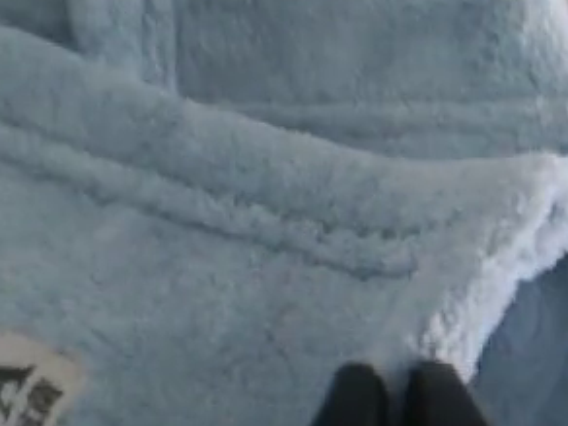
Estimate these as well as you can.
The camera is separated from pixel (384, 22) by 197mm.
Looking through the camera, pixel (452, 30) is about 191mm away.
Along the camera's viewing axis, pixel (362, 133) is 195mm out.
A straight line from pixel (362, 133) to pixel (156, 24) would be 50mm long.
The vector from pixel (384, 22) to pixel (452, 30) has a length of 15mm.
